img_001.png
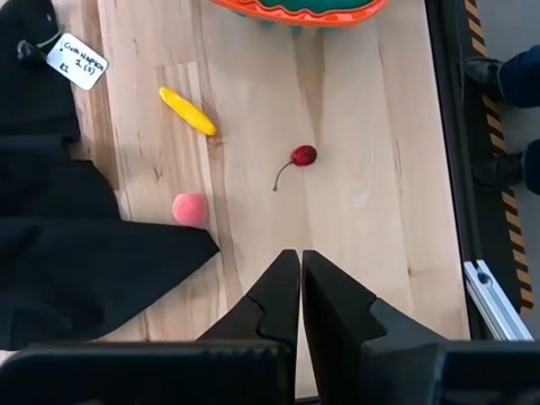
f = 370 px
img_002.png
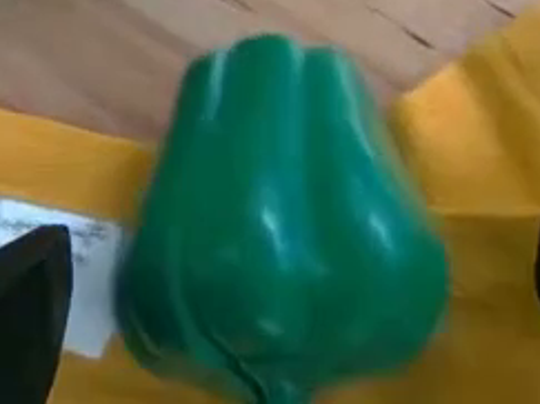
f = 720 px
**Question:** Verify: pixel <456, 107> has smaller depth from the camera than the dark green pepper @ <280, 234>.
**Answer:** No

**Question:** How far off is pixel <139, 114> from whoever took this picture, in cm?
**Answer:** 13.6cm

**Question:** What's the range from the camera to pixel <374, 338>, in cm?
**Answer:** 10.1cm

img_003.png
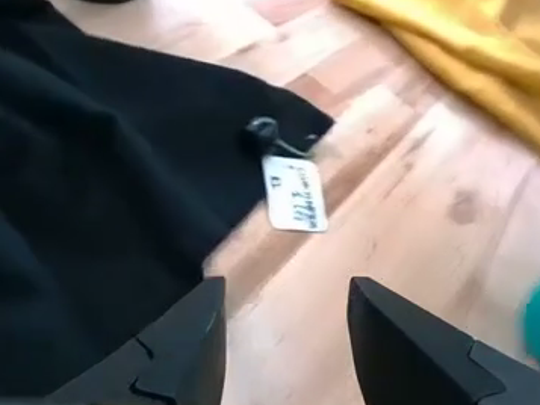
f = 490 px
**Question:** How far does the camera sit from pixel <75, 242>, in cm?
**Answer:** 22.6cm

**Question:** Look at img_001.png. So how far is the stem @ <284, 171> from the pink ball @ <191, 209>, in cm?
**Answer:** 9.4cm

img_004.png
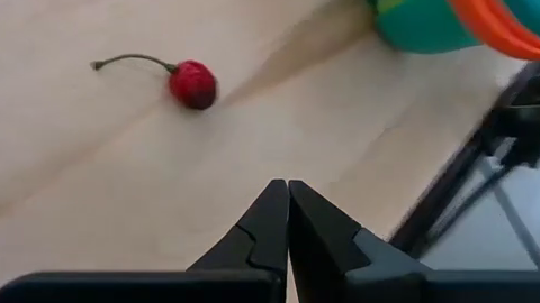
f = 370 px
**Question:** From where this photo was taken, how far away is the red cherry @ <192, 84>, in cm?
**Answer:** 15.7cm

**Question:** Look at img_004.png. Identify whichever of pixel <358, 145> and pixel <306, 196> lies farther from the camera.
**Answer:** Pixel <358, 145>

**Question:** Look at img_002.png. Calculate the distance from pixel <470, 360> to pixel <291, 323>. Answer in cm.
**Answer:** 3.8cm

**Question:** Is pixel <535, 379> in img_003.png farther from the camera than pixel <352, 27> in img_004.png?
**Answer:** No

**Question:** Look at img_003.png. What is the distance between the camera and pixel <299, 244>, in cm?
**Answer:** 28.4cm

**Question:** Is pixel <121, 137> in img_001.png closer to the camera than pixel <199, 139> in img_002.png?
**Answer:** No

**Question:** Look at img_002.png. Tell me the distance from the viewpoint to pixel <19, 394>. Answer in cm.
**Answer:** 8.9cm

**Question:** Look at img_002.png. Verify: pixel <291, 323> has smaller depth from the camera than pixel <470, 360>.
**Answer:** Yes

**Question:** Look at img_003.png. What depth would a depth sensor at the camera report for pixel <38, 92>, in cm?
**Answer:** 24.0cm

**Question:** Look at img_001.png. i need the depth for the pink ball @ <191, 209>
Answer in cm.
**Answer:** 33.0cm

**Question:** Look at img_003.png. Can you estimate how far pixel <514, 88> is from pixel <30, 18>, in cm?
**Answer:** 39.0cm

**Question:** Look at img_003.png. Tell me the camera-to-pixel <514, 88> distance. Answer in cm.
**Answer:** 44.1cm

